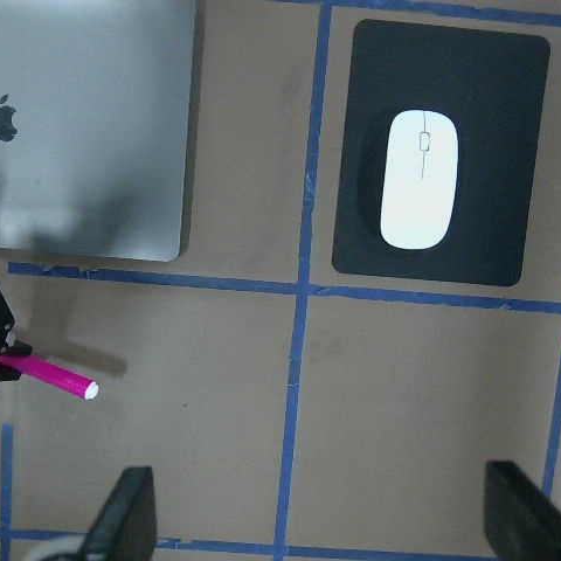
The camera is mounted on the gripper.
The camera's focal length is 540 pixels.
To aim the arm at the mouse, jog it 10 centimetres to the right and 11 centimetres up.
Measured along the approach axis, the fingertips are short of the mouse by 29 centimetres.
